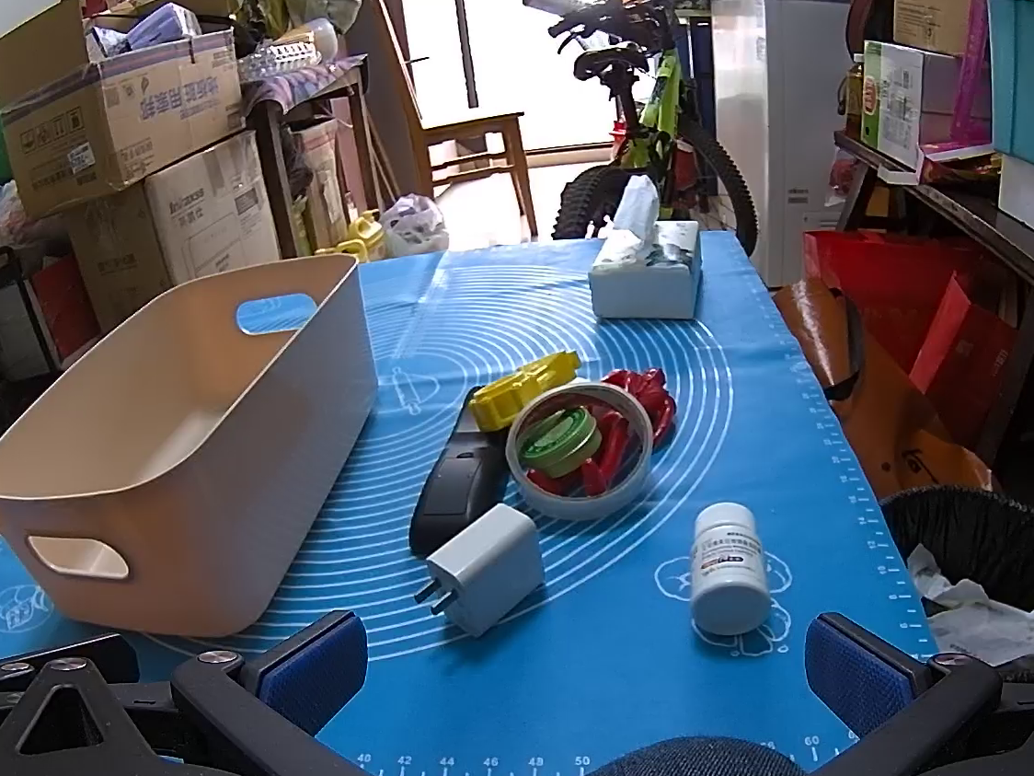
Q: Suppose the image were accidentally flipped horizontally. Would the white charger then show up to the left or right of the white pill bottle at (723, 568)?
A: right
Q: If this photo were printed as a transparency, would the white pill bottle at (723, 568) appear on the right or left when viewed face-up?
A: right
